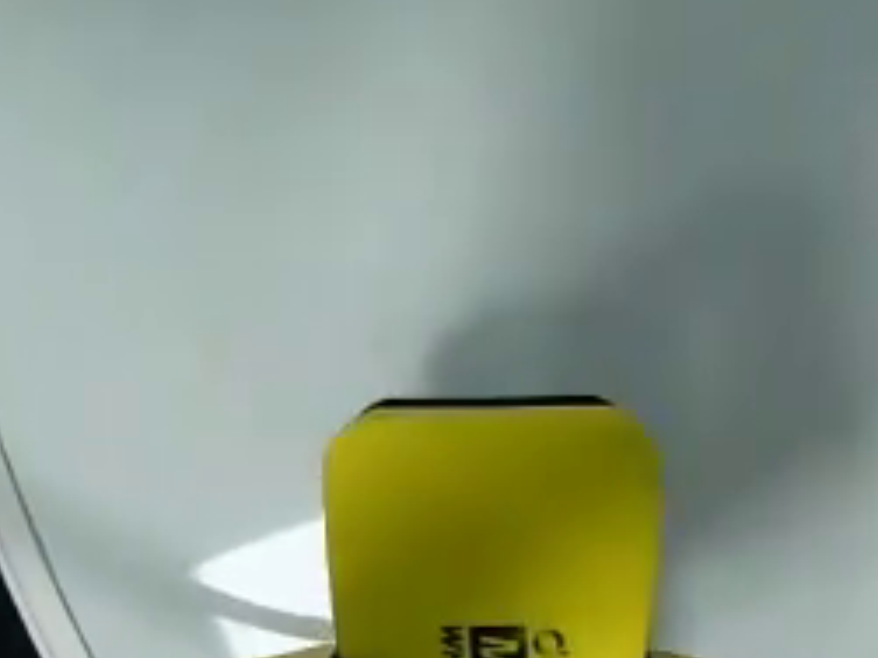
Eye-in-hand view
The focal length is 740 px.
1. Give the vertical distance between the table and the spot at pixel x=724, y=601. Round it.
about 0 inches
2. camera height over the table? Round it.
about 6 inches
